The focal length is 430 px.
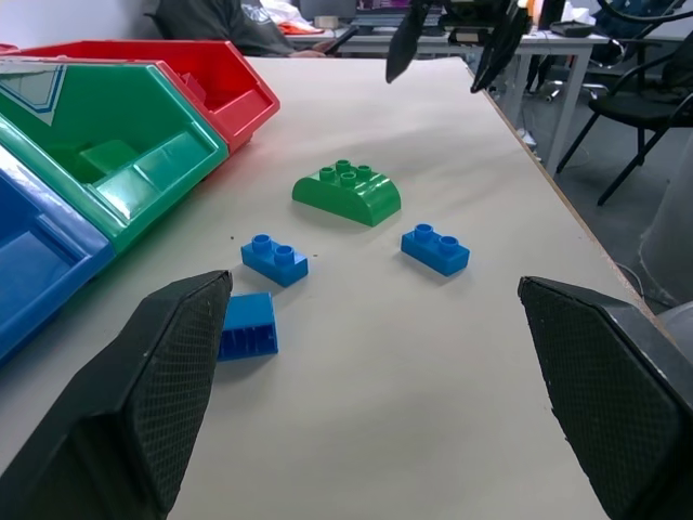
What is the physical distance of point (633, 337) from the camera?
0.067m

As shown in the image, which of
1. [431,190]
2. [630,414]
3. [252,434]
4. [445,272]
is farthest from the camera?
[431,190]

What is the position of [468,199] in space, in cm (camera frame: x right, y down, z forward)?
(8.1, -4.1, 28.1)

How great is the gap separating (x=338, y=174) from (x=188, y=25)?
0.949 m

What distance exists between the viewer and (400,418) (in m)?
0.141

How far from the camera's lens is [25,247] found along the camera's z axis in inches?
5.93

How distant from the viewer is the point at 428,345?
0.171 m

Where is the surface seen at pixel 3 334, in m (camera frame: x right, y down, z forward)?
(-0.104, 0.022, 0.128)

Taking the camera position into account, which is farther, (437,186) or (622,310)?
(437,186)

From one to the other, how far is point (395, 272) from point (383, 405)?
0.083 meters

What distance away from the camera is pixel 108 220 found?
7.11 inches

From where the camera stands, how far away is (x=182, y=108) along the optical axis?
0.263 m

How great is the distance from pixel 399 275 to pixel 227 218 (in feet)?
0.380

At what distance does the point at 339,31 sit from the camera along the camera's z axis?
4.407ft

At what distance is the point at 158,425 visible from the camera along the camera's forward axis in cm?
6.3

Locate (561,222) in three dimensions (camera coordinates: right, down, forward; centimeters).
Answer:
(13.0, -2.3, 25.4)

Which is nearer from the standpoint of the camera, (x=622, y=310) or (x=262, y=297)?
(x=622, y=310)

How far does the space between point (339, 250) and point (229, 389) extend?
10.3 centimetres

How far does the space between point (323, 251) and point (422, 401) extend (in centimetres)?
10.7

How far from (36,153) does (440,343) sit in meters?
0.183

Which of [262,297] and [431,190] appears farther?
[431,190]

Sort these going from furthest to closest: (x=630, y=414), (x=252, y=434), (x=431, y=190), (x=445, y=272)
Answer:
(x=431, y=190)
(x=445, y=272)
(x=252, y=434)
(x=630, y=414)

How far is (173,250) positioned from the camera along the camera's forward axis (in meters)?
0.231
